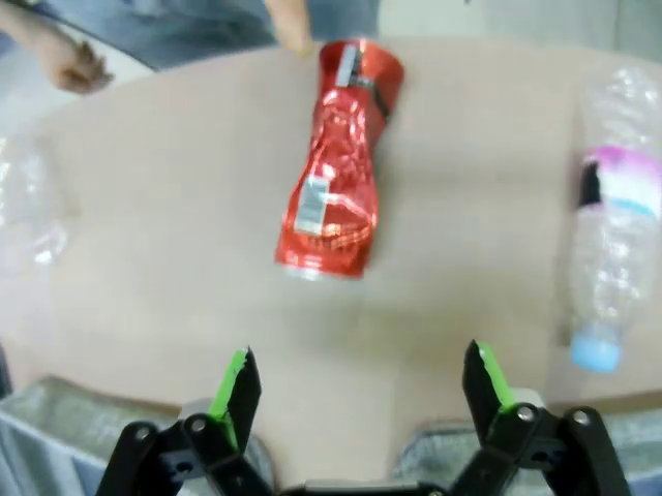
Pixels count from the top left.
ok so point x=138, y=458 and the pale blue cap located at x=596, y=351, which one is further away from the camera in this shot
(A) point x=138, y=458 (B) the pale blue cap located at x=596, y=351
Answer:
(B)
